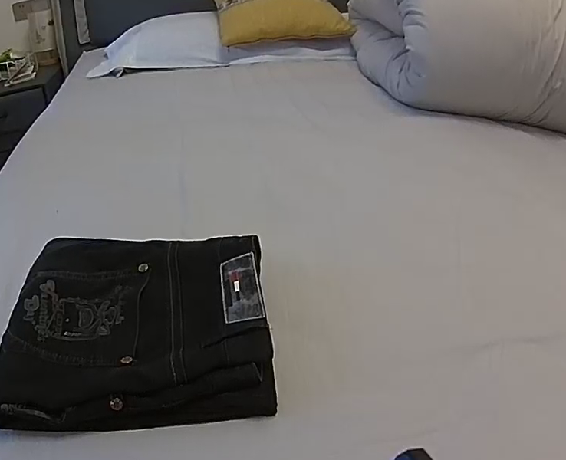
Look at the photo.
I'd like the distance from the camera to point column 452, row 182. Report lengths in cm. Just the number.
74.9
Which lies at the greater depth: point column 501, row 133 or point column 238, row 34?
point column 238, row 34
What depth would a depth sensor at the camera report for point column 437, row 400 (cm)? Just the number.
40.1
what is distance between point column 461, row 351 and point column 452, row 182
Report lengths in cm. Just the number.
36.8
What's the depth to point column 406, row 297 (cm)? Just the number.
51.9
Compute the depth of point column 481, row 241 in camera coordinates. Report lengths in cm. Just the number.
61.9
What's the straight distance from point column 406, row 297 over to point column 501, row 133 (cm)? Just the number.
64.3
